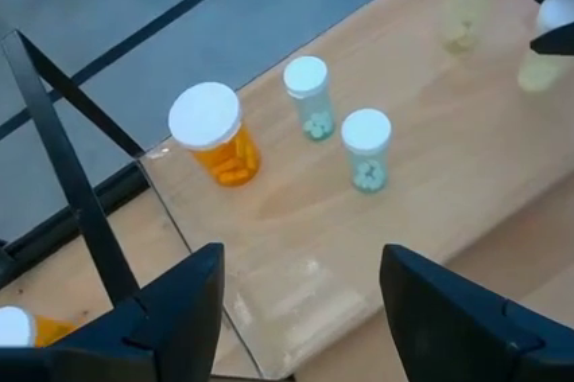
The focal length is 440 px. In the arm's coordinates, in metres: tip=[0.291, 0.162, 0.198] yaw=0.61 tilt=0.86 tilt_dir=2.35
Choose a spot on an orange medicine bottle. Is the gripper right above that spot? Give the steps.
Orange medicine bottle: at (206, 125)
Spot straight below the gripper: (338, 368)
Error right in the image: about -0.063 m
Error up in the image: about 0.125 m
Image right, in the arm's axes = (cos(yaw), sin(yaw)) = (cos(0.61), sin(0.61)) = (0.820, 0.573)
Image up, in the arm's axes = (-sin(yaw), cos(yaw)) = (-0.573, 0.820)
Move = error right * image right + error up * image up = -0.063 * (0.820, 0.573) + 0.125 * (-0.573, 0.820) = (-0.123, 0.066) m
New position = tip + move = (0.291, 0.162) + (-0.123, 0.066) = (0.168, 0.228) m
Length of the move = sqrt((-0.123)^2 + 0.066^2) = 0.140 m
Lined up (within 0.02 m)? 0.140 >= 0.02, so no
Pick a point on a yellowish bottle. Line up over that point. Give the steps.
Yellowish bottle: at (461, 3)
Spot straight below the gripper: (338, 368)
Error right in the image: about 0.100 m
Error up in the image: about 0.206 m
Image right, in the arm's axes = (cos(yaw), sin(yaw)) = (cos(0.61), sin(0.61)) = (0.820, 0.573)
Image up, in the arm's axes = (-sin(yaw), cos(yaw)) = (-0.573, 0.820)
Move = error right * image right + error up * image up = 0.100 * (0.820, 0.573) + 0.206 * (-0.573, 0.820) = (-0.036, 0.226) m
New position = tip + move = (0.291, 0.162) + (-0.036, 0.226) = (0.255, 0.388) m
Length of the move = sqrt((-0.036)^2 + 0.226^2) = 0.229 m
Lined up already (within 0.02 m)? 0.229 >= 0.02, so no
